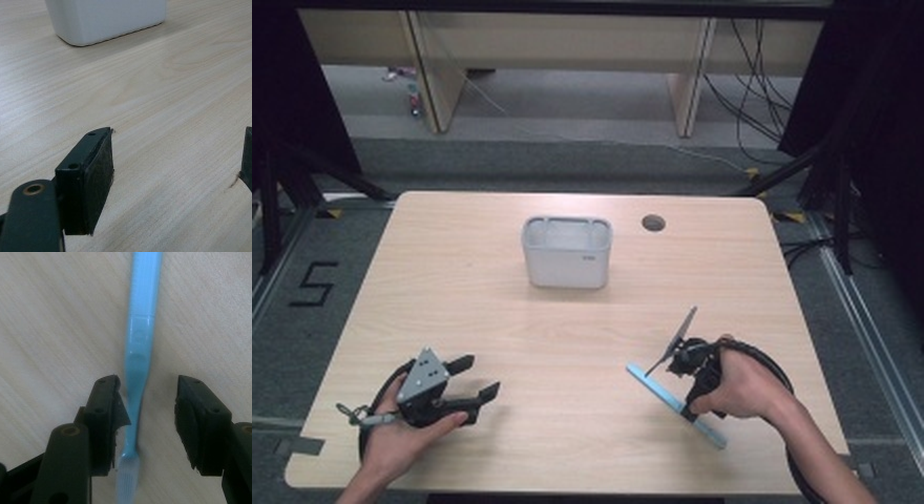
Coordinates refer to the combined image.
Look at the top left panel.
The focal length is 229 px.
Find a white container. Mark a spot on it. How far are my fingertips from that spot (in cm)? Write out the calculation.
Where the fingertips would meet: at (179, 141), depth ≈ 11.4 cm
White container: at (105, 18), depth ≈ 24.6 cm
Ahead = object depth - fingertip depth = 24.6 - 11.4 = 13.2 cm
Right of the fingertips ≈ -6.8 cm
Down from the fingertips ≈ -12.4 cm
Total distance = sqrt(ahead^2 + right^2 + down^2) = sqrt(13.2^2 + (-6.8)^2 + (-12.4)^2) = 19.3 cm
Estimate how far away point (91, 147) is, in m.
0.08
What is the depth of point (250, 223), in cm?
12.1
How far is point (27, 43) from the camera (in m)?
0.26
